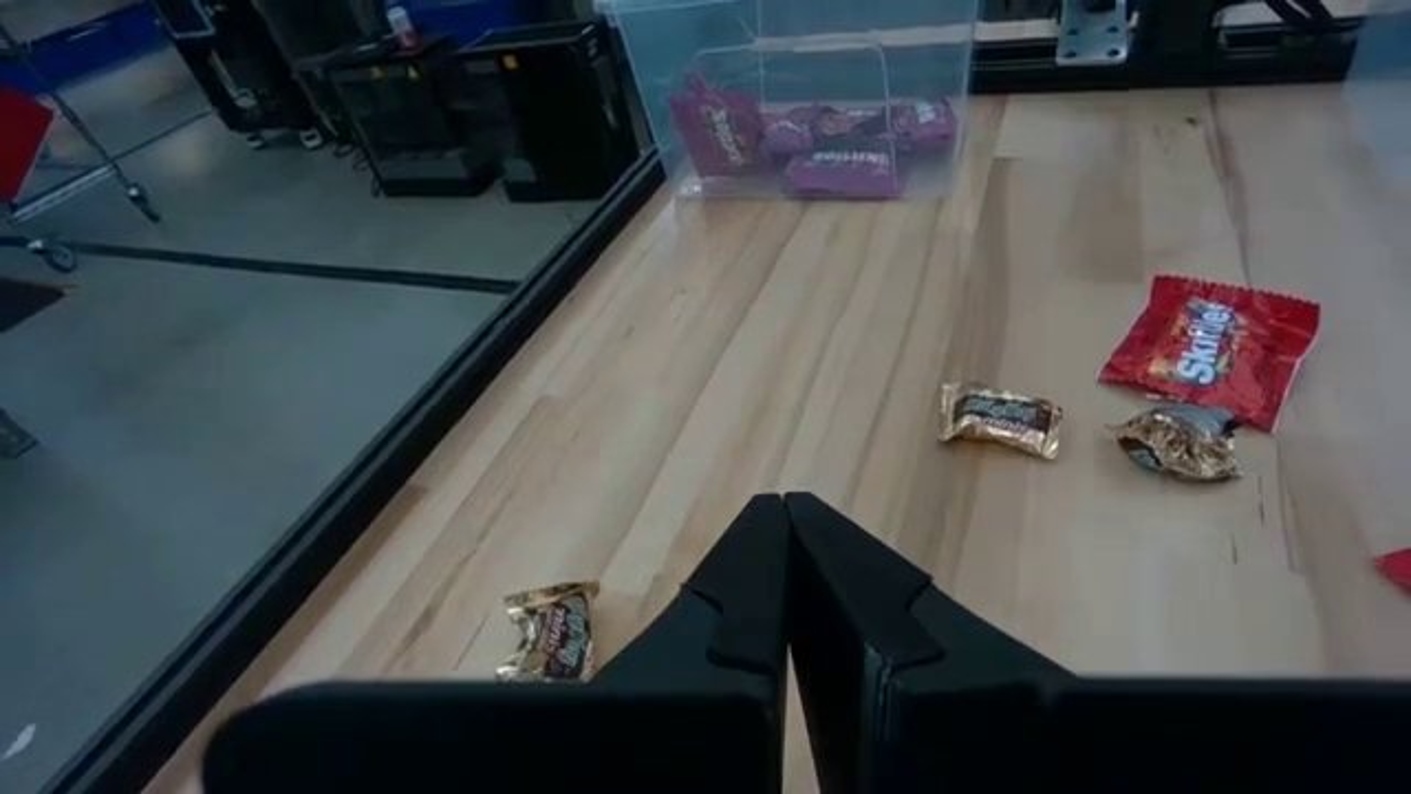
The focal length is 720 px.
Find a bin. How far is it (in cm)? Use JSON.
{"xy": [801, 91], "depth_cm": 46.4}
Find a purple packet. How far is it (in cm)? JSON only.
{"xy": [717, 117], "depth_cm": 49.7}
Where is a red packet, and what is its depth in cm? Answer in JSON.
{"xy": [1218, 342], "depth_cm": 32.3}
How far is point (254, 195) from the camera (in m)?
3.267
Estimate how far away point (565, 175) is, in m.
2.564
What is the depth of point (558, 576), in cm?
31.0
